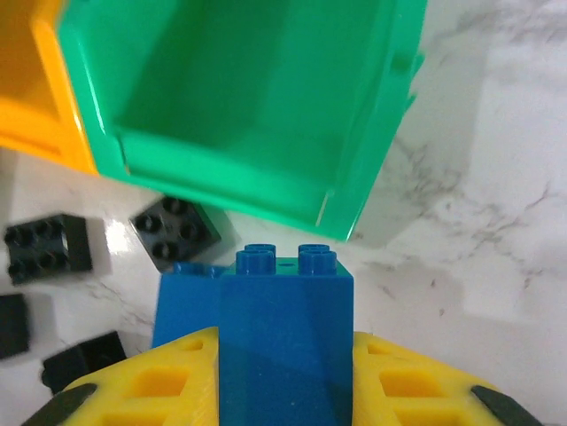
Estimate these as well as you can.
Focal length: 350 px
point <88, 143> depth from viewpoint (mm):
150
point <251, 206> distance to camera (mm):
153
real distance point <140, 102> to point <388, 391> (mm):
154
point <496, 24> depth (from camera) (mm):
192
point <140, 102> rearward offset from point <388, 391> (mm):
90
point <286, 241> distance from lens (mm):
185
